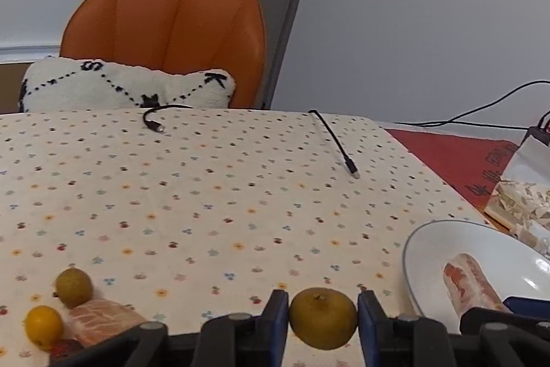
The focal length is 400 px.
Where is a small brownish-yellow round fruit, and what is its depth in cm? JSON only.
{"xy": [322, 318], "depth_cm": 14.4}
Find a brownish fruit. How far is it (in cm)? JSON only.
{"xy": [73, 286], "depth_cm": 20.3}
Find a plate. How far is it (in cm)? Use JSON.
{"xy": [492, 253], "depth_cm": 37.5}
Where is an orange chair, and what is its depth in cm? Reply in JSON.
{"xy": [167, 32], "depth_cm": 82.0}
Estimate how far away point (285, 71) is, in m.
1.834
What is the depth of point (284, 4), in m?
1.692
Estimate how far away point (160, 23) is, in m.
0.804
